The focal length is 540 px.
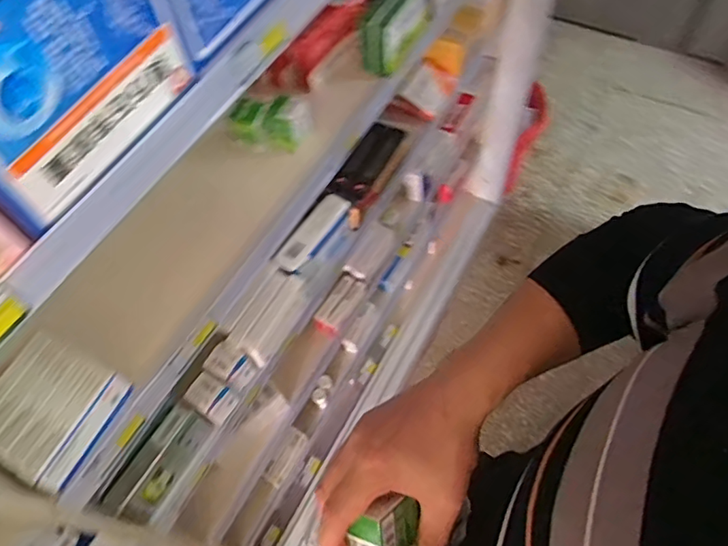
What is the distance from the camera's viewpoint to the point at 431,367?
1.569 m

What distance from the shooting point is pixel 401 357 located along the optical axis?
154.7 cm

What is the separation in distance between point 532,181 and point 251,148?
1.511 meters

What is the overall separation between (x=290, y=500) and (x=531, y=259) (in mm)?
1064

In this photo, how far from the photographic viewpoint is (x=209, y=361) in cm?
70.4

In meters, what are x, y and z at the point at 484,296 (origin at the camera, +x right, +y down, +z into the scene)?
(0.379, 0.074, 1.706)

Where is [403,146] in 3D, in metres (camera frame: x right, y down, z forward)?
(0.066, -0.213, 0.910)

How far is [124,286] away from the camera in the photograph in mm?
613

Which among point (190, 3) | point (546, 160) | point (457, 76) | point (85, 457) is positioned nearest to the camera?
point (190, 3)

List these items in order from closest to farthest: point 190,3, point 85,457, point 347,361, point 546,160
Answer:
1. point 190,3
2. point 85,457
3. point 347,361
4. point 546,160

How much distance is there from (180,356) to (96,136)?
26.4 centimetres

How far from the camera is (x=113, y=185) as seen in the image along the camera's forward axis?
1.344ft

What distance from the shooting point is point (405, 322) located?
1580mm

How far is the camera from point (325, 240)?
0.827 meters

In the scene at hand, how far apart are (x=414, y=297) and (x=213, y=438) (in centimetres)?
97.3

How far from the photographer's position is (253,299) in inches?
29.75

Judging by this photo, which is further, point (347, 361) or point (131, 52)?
point (347, 361)

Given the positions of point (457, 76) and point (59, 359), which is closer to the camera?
point (59, 359)

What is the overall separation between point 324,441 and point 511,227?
955 millimetres

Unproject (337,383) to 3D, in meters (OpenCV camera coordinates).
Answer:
(-0.063, 0.259, 1.267)

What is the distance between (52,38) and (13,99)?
4.1 cm

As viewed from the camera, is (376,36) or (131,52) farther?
(376,36)

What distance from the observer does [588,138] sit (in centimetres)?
212.5
